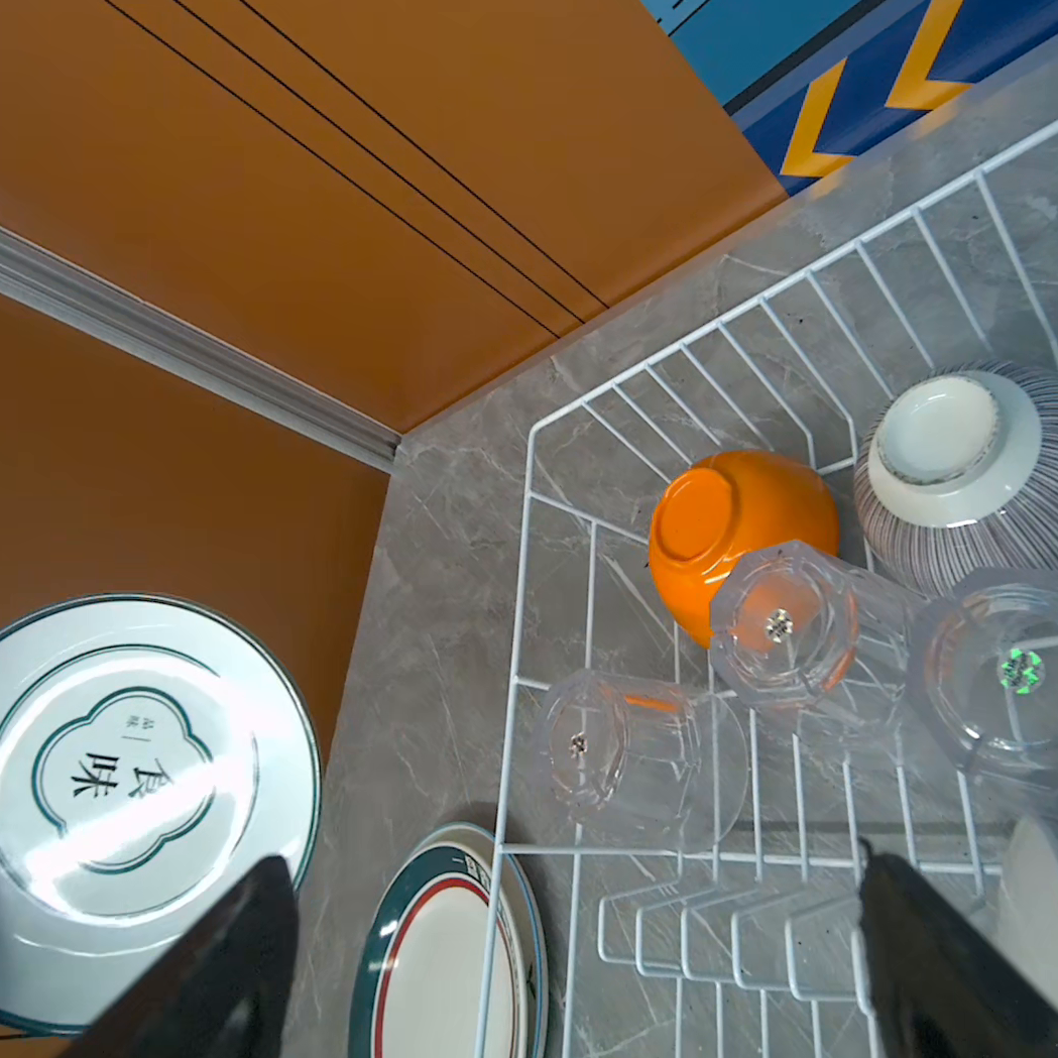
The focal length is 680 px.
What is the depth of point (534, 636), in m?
0.57
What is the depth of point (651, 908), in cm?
39.7
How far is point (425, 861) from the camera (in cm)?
51.9
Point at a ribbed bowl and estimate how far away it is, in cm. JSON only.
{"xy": [1053, 526], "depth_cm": 27.1}
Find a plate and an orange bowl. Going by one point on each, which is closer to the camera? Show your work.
Plate: pixel (111, 744), depth ≈ 32.0 cm
Orange bowl: pixel (750, 501), depth ≈ 36.0 cm
Depths: 32.0 < 36.0
Closer: plate
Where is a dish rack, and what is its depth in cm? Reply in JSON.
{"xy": [710, 976], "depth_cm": 36.0}
